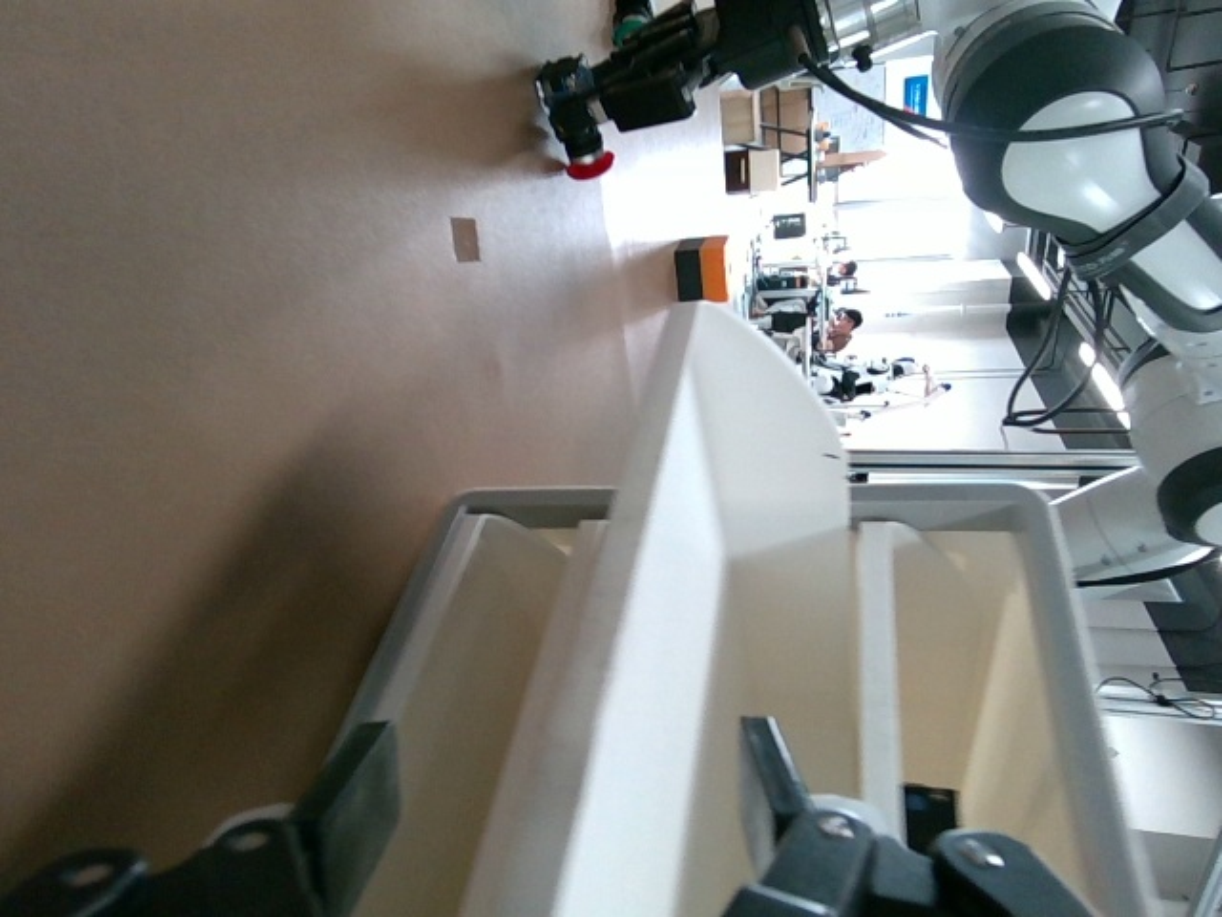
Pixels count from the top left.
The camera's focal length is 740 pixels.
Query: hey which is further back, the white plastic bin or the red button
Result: red button
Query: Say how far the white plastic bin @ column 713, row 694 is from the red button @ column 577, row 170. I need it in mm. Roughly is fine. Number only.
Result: 419
